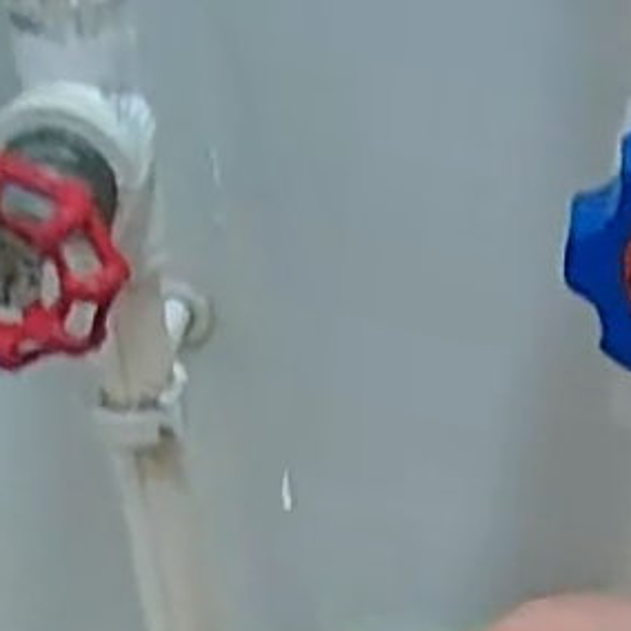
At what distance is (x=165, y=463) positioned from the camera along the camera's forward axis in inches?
17.33

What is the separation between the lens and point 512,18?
1.456 ft

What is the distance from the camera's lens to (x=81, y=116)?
0.369m

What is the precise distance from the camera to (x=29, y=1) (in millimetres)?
373

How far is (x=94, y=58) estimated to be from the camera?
37.8cm

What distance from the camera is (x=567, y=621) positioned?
358 mm

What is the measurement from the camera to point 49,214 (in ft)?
1.117

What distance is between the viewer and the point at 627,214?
30.0cm
